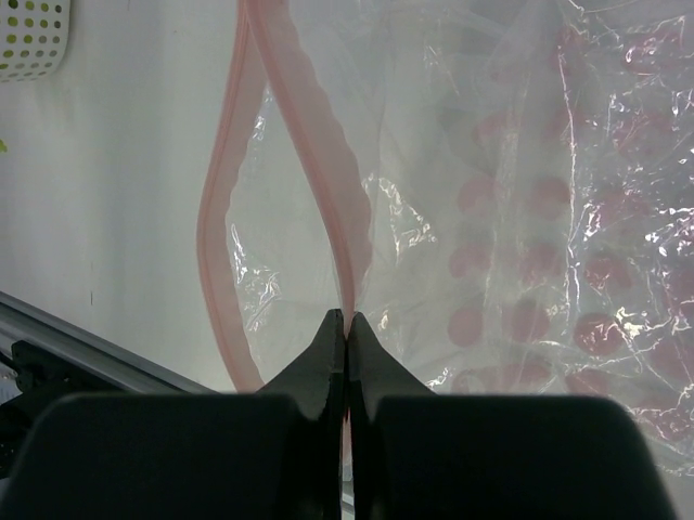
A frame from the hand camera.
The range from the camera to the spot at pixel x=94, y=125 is 35.9 centimetres.
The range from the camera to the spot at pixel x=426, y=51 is 24.9 centimetres.
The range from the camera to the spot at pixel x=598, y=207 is 23.9 centimetres.
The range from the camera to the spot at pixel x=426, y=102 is 25.7 centimetres.
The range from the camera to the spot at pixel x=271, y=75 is 28.7 centimetres.
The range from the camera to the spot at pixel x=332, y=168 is 29.1 centimetres.
